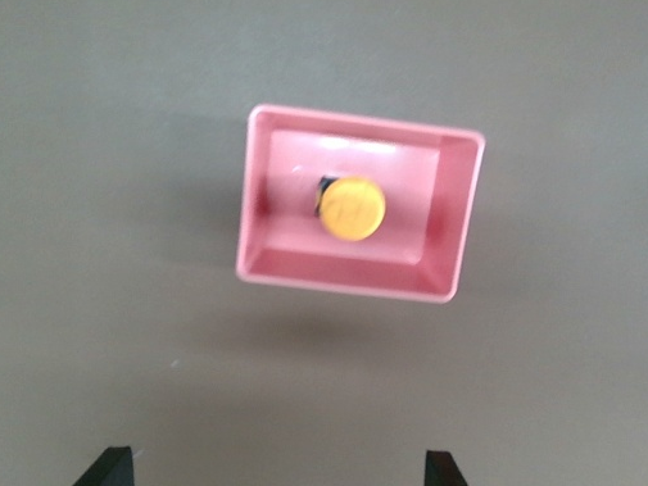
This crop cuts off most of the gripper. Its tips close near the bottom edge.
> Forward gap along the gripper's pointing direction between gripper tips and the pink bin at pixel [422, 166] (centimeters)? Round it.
23 centimeters
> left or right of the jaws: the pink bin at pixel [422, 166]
Right
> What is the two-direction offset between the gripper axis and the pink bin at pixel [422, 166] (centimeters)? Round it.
Right: 9 centimeters, up: 12 centimeters
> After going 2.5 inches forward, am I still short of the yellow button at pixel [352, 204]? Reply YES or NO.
YES
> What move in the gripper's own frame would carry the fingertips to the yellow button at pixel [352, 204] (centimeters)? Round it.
Right: 3 centimeters, up: 9 centimeters, forward: 15 centimeters
